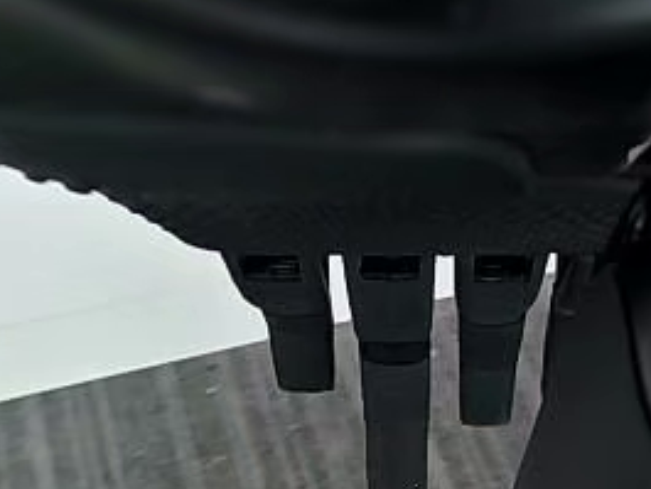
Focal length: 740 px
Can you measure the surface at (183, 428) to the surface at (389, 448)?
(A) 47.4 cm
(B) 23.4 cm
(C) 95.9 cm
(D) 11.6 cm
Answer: A
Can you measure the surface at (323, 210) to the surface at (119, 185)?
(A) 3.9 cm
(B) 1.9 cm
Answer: B
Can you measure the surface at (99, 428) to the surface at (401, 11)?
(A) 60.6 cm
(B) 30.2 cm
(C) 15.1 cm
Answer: A
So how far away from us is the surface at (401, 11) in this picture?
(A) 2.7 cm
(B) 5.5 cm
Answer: B
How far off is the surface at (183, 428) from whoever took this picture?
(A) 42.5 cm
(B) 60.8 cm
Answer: B
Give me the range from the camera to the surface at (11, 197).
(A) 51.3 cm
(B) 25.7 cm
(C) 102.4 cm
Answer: A
